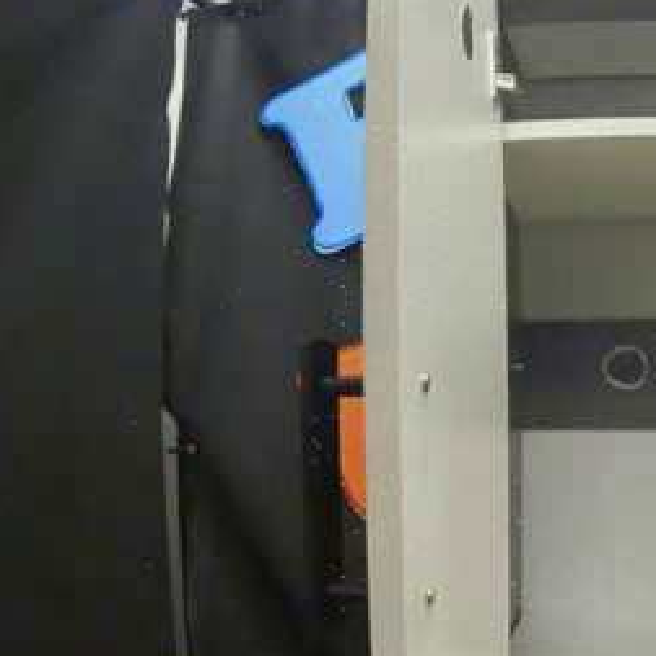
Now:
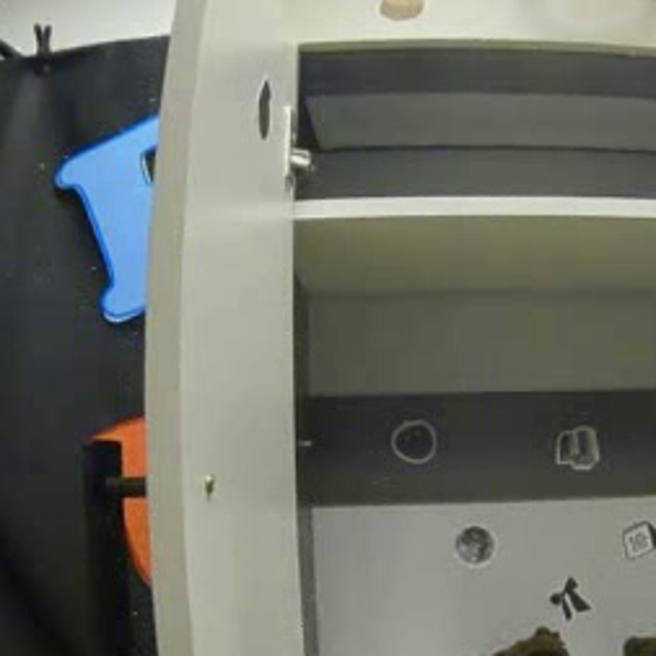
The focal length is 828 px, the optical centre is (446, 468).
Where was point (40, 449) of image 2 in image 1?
[250, 378]
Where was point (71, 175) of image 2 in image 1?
[275, 113]
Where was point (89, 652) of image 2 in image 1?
[294, 576]
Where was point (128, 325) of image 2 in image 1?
[340, 254]
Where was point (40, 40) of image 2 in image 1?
out of view
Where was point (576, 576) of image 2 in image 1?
out of view
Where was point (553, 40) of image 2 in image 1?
out of view
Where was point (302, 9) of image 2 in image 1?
out of view
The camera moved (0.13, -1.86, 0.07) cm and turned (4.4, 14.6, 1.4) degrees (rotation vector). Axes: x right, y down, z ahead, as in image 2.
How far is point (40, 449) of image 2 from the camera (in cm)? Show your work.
Same point in image 1: (250, 378)
Lens distortion: too large to triangulate
Depth by eye ≈ 105.5 cm
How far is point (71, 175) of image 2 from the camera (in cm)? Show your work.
Same point in image 1: (275, 113)
Lens distortion: too large to triangulate
Depth by eye ≈ 107.8 cm
